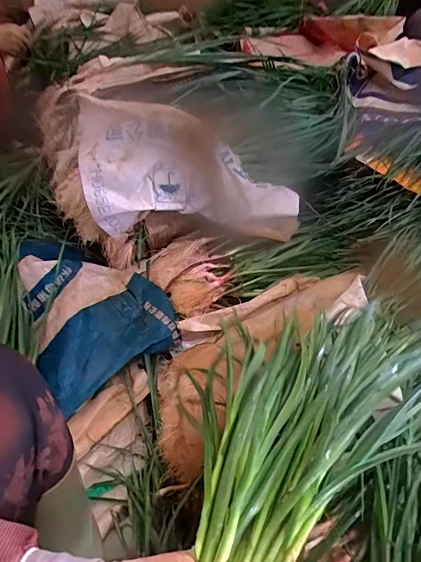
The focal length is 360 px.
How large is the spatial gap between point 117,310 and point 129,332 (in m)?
0.059

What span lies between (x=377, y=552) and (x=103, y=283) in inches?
24.85

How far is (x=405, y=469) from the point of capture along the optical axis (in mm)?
405

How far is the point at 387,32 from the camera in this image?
1143 millimetres

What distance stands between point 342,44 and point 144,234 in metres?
1.007

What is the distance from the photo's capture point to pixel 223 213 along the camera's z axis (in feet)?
2.466

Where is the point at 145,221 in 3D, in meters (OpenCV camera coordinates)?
(-0.155, -0.141, 0.862)

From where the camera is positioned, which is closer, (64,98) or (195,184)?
(195,184)

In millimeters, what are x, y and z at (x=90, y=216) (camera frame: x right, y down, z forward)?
(-262, -140, 787)

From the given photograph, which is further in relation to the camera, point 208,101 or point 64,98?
point 64,98

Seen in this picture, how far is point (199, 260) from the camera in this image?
795 mm

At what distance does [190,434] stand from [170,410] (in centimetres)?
8.1

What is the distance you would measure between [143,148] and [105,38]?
2.777ft

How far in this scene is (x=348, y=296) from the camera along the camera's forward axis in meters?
0.581

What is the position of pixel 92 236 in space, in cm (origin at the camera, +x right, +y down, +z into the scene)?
(-27.2, -10.4, 83.6)

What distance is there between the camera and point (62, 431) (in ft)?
1.212

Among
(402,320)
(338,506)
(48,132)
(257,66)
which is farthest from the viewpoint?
(48,132)

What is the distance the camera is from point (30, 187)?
0.999 metres

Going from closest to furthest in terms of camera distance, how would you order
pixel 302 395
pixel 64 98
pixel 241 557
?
pixel 241 557 < pixel 302 395 < pixel 64 98

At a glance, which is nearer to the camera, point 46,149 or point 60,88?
point 46,149

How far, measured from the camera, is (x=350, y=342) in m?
0.490

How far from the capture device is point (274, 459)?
1.014 ft

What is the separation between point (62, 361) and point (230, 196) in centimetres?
44.8
